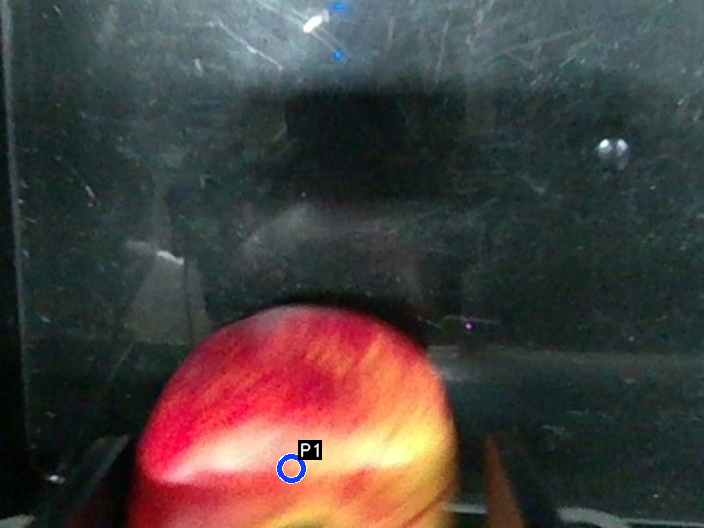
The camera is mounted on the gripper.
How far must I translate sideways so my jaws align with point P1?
0.2 cm to the left

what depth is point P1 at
13.4 cm

